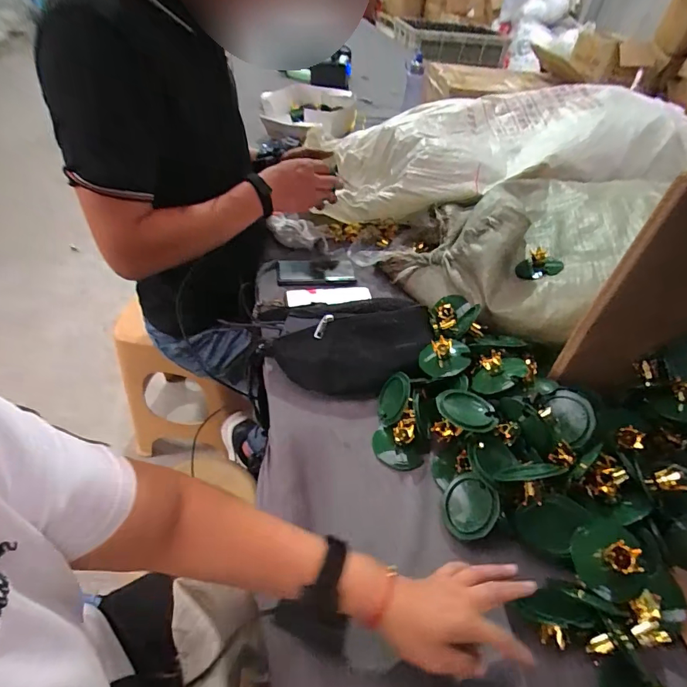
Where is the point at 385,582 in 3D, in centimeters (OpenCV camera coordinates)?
(3.7, 21.1, 37.7)

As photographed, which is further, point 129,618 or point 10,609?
point 129,618

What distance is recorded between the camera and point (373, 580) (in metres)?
0.375

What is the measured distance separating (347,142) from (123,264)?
83.6cm

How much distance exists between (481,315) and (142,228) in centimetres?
54.0

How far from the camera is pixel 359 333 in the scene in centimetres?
66.5

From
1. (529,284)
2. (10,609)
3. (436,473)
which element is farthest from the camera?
(529,284)

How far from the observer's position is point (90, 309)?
1965 millimetres

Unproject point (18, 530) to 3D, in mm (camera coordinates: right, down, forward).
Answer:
(-172, 99, 227)

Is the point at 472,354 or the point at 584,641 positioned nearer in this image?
the point at 584,641

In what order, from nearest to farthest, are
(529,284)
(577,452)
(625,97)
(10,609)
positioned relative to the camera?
(10,609)
(577,452)
(529,284)
(625,97)

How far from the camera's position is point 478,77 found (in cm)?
152.9

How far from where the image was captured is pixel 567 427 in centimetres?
55.4

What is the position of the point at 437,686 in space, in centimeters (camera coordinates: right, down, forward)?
(8.8, 32.1, 40.2)

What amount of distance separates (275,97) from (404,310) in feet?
4.155

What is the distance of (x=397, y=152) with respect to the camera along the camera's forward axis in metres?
1.020

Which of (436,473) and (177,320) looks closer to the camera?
(436,473)

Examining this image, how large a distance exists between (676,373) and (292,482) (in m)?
0.531

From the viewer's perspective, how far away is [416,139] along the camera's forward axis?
996mm

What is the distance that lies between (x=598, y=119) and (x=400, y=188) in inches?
20.33

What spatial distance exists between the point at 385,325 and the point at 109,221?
42.8 centimetres

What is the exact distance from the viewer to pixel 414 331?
27.25 inches

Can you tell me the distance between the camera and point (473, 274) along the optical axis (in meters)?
0.744
